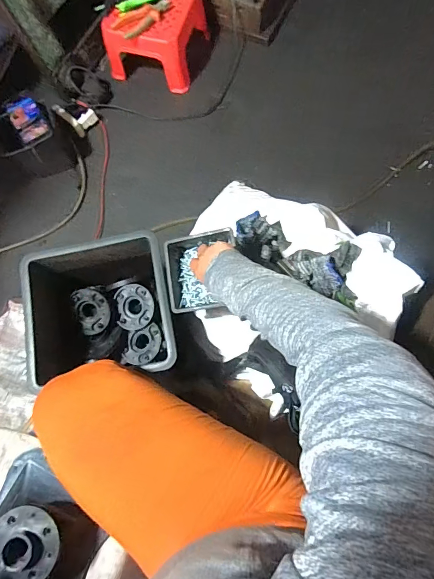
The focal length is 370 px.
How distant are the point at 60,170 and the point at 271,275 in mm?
797

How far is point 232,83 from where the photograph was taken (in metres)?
1.054

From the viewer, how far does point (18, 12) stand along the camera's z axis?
874 mm

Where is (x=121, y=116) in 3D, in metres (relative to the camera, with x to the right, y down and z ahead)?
(-0.273, -0.496, 1.050)

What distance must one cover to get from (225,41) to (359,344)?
1.036 m

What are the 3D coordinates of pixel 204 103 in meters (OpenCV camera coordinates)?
(-0.035, -0.532, 1.043)

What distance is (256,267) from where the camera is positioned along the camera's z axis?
0.471 m

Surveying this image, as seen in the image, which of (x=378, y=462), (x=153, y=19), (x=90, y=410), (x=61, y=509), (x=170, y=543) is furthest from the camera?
(x=153, y=19)

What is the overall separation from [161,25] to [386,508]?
44.35 inches

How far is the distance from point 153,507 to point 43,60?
42.63 inches

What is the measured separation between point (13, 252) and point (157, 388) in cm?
66.8

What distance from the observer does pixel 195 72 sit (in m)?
1.016

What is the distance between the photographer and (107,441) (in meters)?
0.497

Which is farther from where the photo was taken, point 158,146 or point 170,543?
point 158,146

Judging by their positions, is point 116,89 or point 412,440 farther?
point 116,89

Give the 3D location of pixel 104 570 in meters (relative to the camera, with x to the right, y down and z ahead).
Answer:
(-0.167, 0.417, 0.556)

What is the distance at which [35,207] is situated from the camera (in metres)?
1.008

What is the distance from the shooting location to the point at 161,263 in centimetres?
66.9

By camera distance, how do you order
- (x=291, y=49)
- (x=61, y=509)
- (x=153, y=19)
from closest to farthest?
(x=61, y=509), (x=153, y=19), (x=291, y=49)

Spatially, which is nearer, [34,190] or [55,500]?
[55,500]

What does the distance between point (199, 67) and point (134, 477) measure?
1012 mm

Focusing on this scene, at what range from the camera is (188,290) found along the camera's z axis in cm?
66.6

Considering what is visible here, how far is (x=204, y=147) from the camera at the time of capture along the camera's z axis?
1.064 meters
